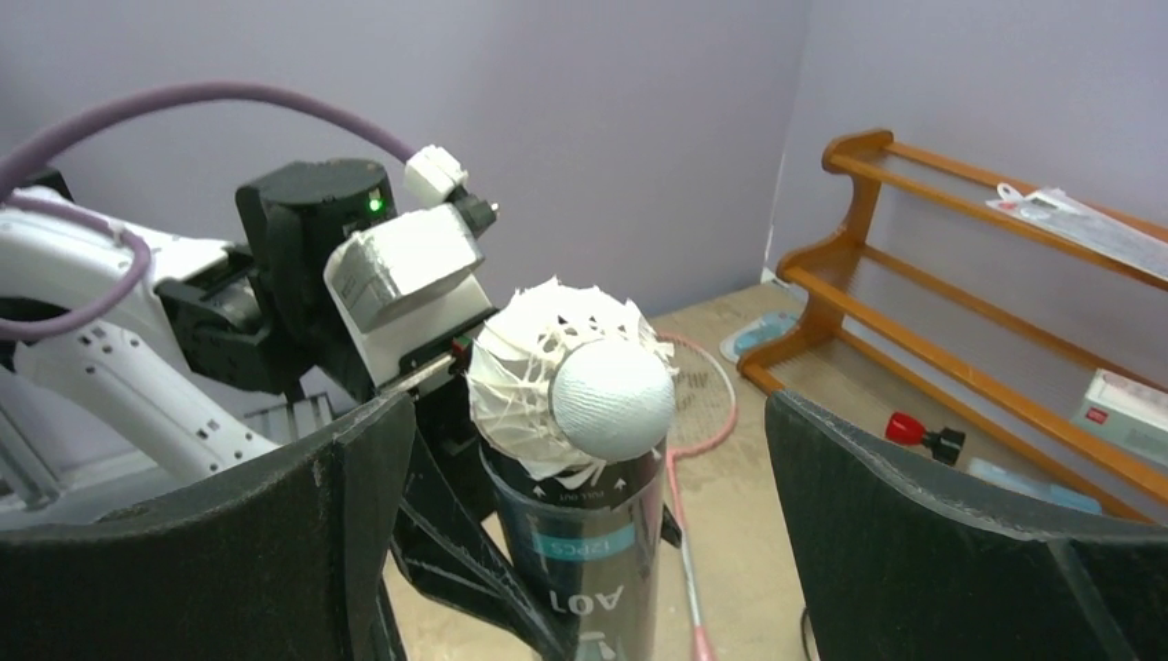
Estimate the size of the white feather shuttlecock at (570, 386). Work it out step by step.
True size: about 5.2 cm
Opposite edges: (568, 286), (572, 467)
Size in the image = sqrt((572 - 568)^2 + (467 - 286)^2) = 181 px
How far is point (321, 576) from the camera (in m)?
0.10
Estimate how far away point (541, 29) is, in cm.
67.4
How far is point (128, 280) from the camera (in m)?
0.32
